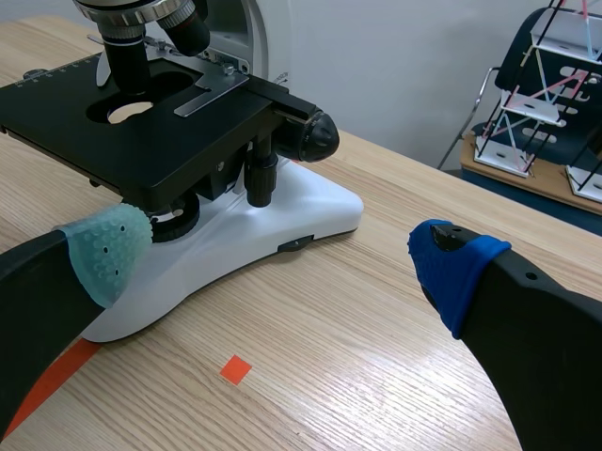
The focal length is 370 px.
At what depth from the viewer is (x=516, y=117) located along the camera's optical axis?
1140 millimetres

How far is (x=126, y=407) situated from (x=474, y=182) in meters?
1.035

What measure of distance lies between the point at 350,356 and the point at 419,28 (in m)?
1.211

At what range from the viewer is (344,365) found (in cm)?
32.3

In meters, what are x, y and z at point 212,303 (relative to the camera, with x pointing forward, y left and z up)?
(0.348, 0.090, -0.075)

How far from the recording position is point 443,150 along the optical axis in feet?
5.243

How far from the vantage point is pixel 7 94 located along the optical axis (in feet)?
0.743

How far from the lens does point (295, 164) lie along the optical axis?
42.8cm

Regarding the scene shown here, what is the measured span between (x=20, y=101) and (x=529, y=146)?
1313 mm

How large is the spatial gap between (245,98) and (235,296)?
193 millimetres

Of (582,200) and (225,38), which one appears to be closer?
(225,38)

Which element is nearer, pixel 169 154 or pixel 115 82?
pixel 169 154

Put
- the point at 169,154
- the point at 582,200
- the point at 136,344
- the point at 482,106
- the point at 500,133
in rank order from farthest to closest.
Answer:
the point at 482,106
the point at 500,133
the point at 582,200
the point at 136,344
the point at 169,154

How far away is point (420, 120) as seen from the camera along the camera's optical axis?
4.850 ft

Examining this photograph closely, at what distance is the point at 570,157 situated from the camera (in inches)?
46.04

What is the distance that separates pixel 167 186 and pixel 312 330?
209 mm

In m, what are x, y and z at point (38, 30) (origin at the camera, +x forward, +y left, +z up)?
(0.696, 0.516, 0.371)

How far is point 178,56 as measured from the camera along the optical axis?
27.2 cm

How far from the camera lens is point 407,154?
1597 mm

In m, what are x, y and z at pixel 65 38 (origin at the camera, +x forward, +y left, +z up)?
(0.689, 0.459, 0.353)

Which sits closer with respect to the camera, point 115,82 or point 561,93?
point 115,82

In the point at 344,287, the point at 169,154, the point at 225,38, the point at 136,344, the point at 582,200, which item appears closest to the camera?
the point at 169,154

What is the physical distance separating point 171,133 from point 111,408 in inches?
8.47
